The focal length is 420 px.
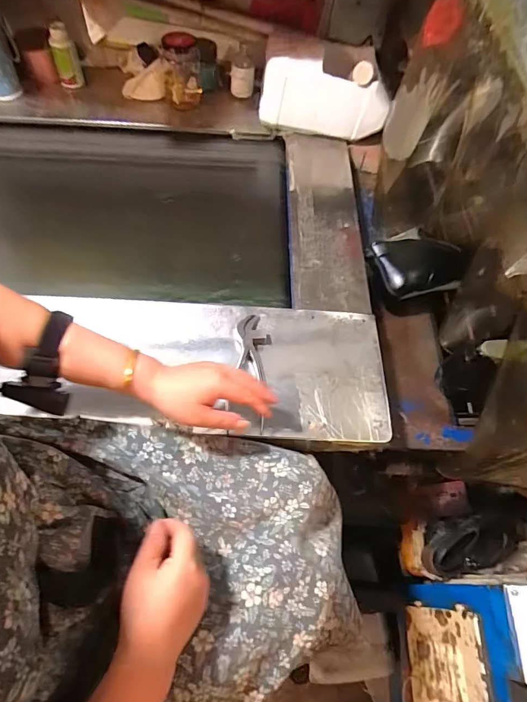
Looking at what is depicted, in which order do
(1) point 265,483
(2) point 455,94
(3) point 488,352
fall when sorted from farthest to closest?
(2) point 455,94 → (3) point 488,352 → (1) point 265,483

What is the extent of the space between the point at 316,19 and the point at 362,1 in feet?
0.373

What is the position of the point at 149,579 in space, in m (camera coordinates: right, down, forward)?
(-0.104, 0.209, 0.358)

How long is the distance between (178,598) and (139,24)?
112.7 cm

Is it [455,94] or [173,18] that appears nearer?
[455,94]

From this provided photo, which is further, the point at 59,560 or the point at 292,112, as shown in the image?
the point at 292,112

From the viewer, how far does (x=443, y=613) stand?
30.10 inches

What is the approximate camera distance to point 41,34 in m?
0.948

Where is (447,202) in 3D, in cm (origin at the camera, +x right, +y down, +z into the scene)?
(32.1, -25.4, 77.6)

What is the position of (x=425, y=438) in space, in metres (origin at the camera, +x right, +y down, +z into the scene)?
(0.261, 0.144, 0.672)

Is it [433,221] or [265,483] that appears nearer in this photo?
[265,483]

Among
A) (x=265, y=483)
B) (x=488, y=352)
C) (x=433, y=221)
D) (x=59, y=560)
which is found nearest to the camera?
(x=59, y=560)

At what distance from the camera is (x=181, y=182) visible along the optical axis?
0.899 m

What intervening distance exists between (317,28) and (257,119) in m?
0.226

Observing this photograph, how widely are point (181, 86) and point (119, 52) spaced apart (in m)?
0.185

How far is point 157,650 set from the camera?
1.078 feet

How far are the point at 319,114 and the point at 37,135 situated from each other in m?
0.589

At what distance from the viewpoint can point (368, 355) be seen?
659mm

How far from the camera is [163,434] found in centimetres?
52.0

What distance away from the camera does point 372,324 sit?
27.30 inches

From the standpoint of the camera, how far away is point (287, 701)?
1.035 metres

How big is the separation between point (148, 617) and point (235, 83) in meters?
1.065

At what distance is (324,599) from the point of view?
45.6 centimetres
